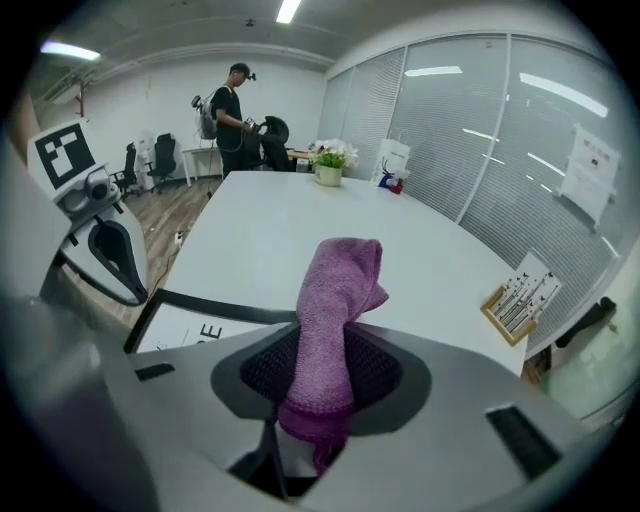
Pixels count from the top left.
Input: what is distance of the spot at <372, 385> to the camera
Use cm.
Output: 6.4
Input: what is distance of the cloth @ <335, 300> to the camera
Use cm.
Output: 10.6
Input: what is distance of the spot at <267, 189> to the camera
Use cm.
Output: 46.1
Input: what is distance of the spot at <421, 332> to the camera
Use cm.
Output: 15.5
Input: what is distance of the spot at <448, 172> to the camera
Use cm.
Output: 98.0
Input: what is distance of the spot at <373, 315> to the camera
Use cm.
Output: 16.8
